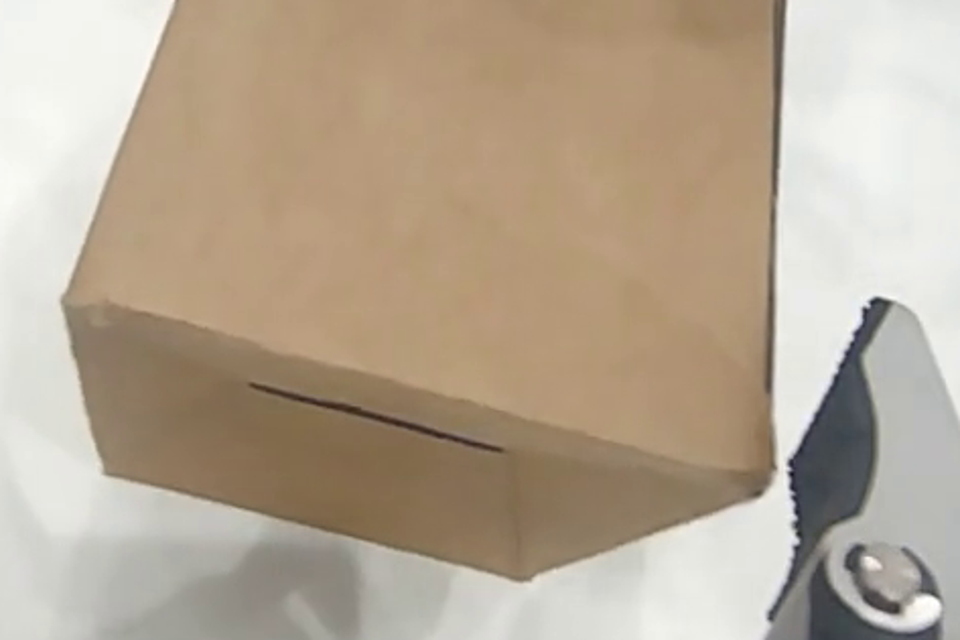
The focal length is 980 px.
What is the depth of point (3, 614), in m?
0.16
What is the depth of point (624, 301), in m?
0.11
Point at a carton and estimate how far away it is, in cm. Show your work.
Pixel: (451, 151)
Opposite edges: (149, 71), (774, 289)
Span in pixels = √((774 − 149)² + (289 − 71)²) = 662 px
Actual span ≈ 8.1 cm
Depth = focal length × actual span / span in pixels = 980 × 8.1 / 662 = 12.0 cm
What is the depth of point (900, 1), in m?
0.27
